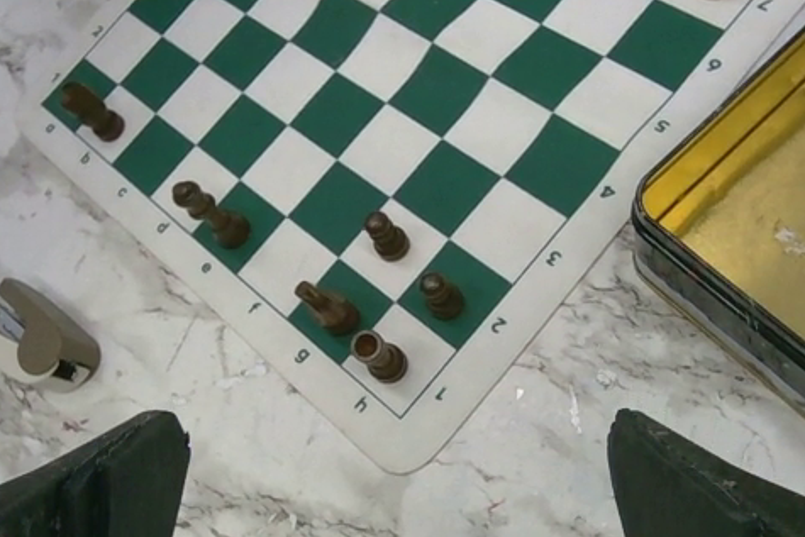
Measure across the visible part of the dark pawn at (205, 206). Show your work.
True size: about 3.9 cm
Endpoints: (180, 182), (242, 242)
Apparent size = sqrt((242 - 180)^2 + (242 - 182)^2) = 86 px
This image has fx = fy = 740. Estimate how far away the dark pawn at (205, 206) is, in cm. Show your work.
Distance from the camera = focal length * true size / apparent size = 740 * 3.9 / 86 = 33.6 cm
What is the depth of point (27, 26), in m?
0.452
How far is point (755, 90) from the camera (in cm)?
26.6
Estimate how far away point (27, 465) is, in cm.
35.7
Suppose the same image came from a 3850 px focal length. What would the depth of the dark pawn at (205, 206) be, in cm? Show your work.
Distance from the camera = focal length * true size / apparent size = 3850 * 3.9 / 86 = 174.6 cm
